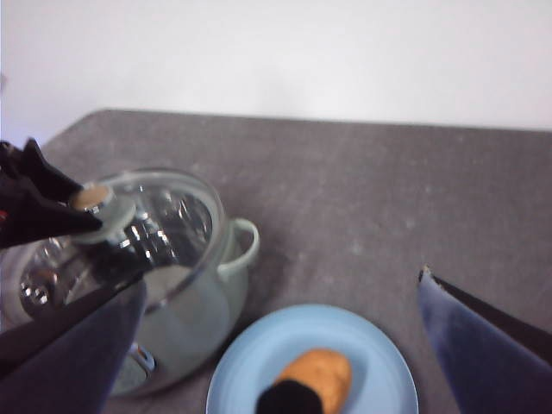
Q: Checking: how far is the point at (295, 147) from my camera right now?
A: 29.2 inches
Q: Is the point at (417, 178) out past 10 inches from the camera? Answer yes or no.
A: yes
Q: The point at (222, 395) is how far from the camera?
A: 15.6 inches
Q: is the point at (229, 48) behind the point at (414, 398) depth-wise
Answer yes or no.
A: yes
